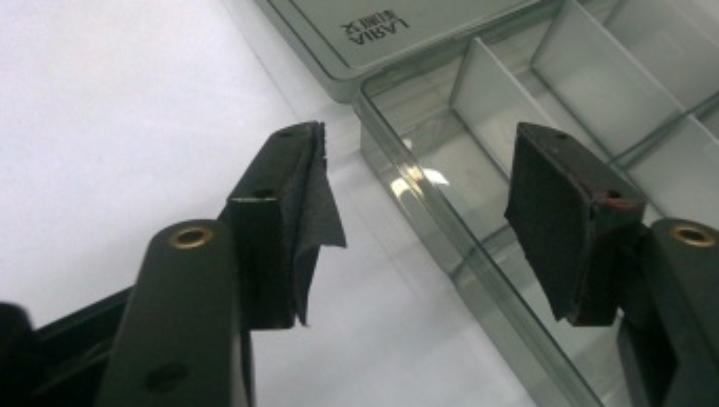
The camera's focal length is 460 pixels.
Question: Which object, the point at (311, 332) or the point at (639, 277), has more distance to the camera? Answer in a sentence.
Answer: Of the point at (311, 332) and the point at (639, 277), the more remote from the camera is the point at (311, 332).

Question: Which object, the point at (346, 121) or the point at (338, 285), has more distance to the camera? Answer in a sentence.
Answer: Of the point at (346, 121) and the point at (338, 285), the more remote from the camera is the point at (346, 121).

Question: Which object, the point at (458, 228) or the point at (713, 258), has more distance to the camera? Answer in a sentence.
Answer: Of the point at (458, 228) and the point at (713, 258), the more remote from the camera is the point at (458, 228).

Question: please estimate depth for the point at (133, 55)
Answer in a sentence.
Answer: The point at (133, 55) lies at roughly 0.198 m from the camera.

